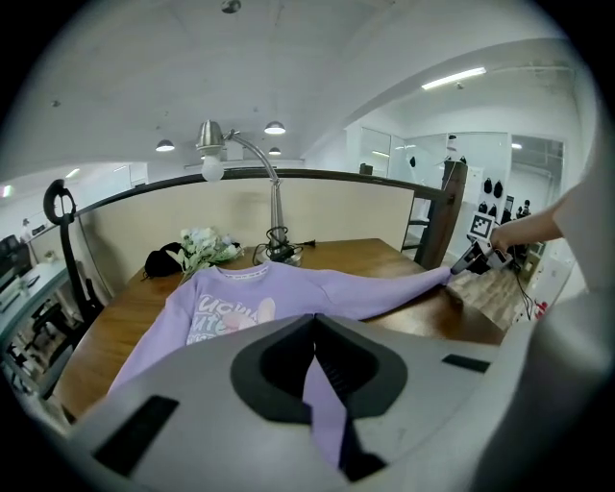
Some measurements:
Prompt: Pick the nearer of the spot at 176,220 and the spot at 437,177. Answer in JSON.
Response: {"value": "spot at 176,220"}

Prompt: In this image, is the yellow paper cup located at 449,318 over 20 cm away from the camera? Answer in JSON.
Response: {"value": null}

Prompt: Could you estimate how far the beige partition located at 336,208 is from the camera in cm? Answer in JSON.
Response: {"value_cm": 55.6}

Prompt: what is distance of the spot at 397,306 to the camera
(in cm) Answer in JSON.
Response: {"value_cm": 27.9}

